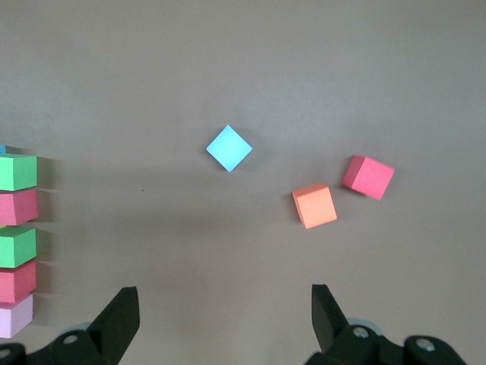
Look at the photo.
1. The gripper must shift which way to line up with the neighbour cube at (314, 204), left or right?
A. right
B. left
A
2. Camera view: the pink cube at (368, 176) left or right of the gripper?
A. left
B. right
B
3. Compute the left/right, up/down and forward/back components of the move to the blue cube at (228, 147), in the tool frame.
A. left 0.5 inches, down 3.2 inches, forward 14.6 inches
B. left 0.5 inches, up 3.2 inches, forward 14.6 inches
B
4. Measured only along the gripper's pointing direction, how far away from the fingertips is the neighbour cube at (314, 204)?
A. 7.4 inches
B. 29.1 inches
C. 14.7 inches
C
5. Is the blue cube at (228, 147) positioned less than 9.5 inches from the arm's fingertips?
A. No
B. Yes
A
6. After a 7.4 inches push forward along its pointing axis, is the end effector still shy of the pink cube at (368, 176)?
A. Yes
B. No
A
